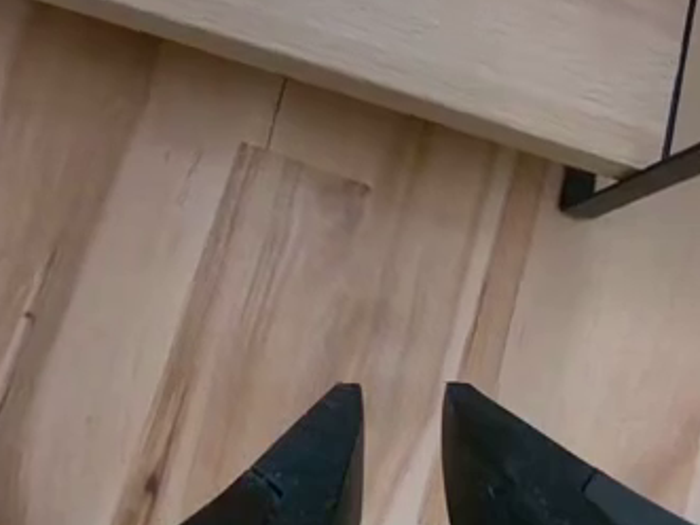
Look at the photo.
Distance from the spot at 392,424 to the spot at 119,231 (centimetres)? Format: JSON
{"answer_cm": 10.2}

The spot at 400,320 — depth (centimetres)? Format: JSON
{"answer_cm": 21.7}

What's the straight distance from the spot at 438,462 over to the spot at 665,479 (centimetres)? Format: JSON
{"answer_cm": 7.8}

